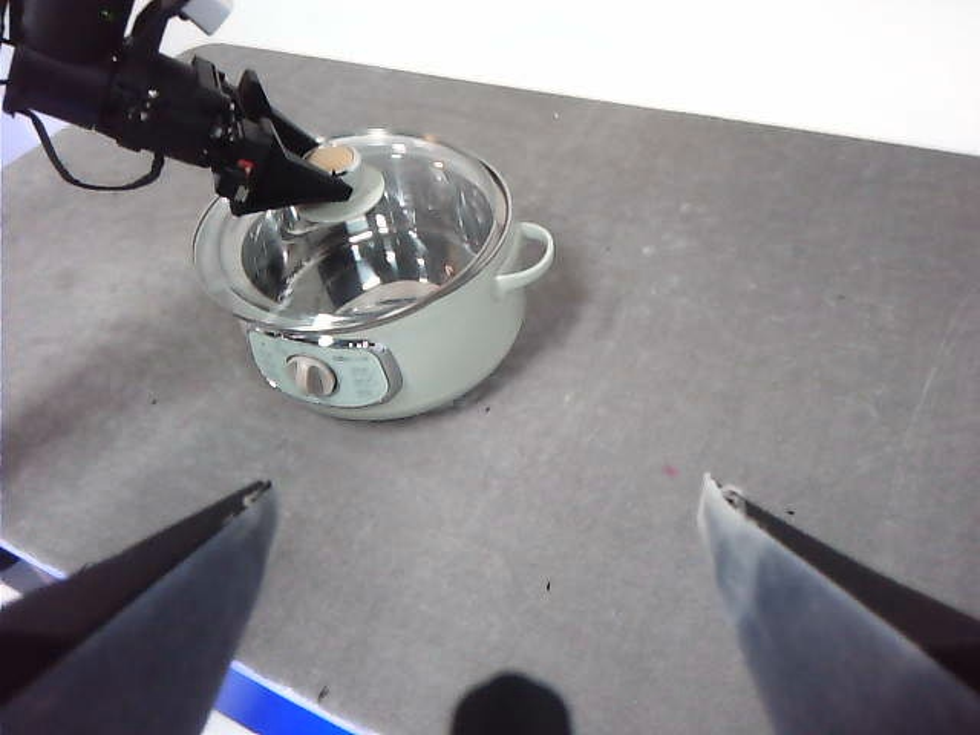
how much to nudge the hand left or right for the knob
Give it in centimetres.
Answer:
Left by 13.8cm.
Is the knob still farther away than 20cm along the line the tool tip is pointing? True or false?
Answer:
True.
